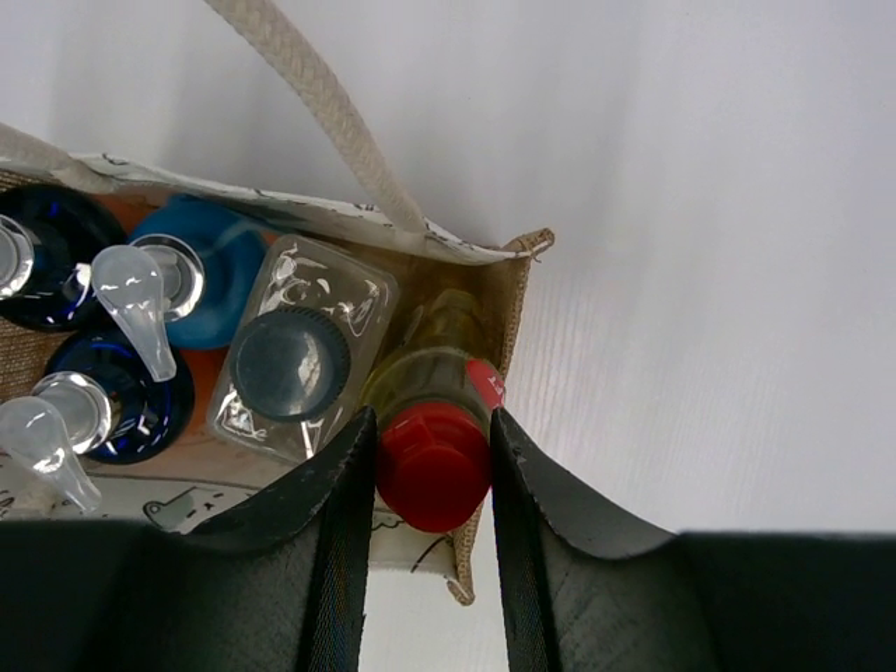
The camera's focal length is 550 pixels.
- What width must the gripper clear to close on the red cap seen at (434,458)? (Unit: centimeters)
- around 2.7 cm
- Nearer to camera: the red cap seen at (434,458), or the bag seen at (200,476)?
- the red cap
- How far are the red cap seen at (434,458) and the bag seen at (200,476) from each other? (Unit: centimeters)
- around 12.8 cm
